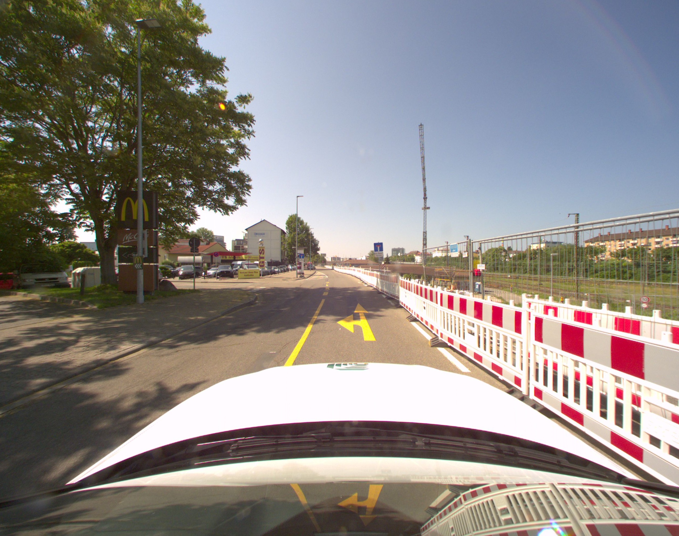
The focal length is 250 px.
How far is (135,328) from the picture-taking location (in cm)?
622

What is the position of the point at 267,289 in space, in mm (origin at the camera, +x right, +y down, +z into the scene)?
(-5300, 1536, 17427)

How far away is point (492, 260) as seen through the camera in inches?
174

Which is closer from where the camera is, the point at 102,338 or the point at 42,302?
the point at 102,338

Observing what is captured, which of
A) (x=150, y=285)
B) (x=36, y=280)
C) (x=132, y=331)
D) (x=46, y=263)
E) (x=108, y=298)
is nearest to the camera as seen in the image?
(x=132, y=331)

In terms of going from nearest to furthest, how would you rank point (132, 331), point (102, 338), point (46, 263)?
1. point (102, 338)
2. point (132, 331)
3. point (46, 263)

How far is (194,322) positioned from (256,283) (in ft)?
55.8

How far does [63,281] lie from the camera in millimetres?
15056

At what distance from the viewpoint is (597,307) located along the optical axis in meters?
27.7

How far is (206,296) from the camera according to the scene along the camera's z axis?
12.1m

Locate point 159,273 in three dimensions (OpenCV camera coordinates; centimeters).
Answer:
(-814, 32, 1118)

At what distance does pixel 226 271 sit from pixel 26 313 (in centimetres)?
2396

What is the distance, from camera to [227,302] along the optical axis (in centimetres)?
1033

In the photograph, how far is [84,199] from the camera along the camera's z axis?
9851 mm

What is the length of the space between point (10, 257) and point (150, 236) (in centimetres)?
925

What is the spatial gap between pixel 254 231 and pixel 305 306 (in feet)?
242

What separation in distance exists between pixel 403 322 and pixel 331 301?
4.58m

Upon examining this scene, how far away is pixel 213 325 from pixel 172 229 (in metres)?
10.5

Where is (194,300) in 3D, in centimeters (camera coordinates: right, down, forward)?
(-628, 141, 1068)

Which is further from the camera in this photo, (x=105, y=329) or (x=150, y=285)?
(x=150, y=285)

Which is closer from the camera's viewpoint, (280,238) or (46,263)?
(46,263)

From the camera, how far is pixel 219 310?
8934mm

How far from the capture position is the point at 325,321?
7.15 m
